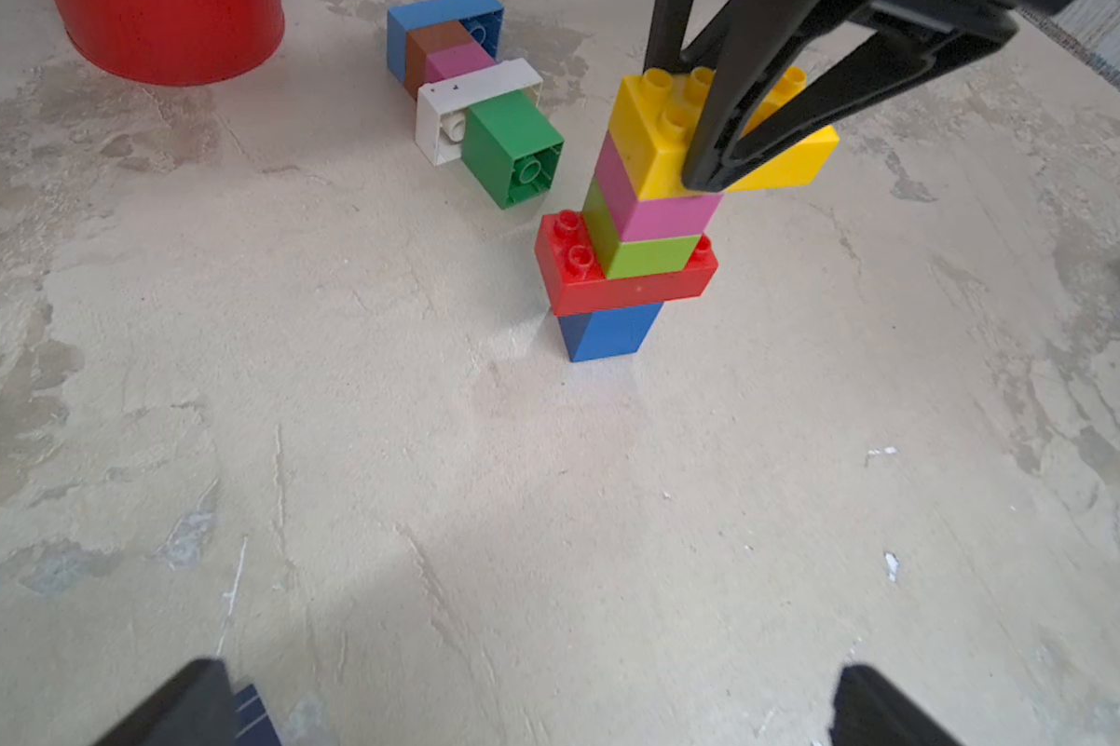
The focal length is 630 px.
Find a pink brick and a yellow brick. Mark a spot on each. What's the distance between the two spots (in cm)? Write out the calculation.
Pink brick: at (664, 219), depth ≈ 19.9 cm
Yellow brick: at (658, 106), depth ≈ 18.4 cm
Difference across the image ≈ 2.9 cm
Depth difference = 19.9 - 18.4 = 1.5 cm
Straight-line distance = √(difference across the image² + depth difference²) = √(2.9² + 1.5²) = 3.3 cm
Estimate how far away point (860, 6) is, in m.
0.133
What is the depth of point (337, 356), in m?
0.250
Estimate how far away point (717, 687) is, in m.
0.216
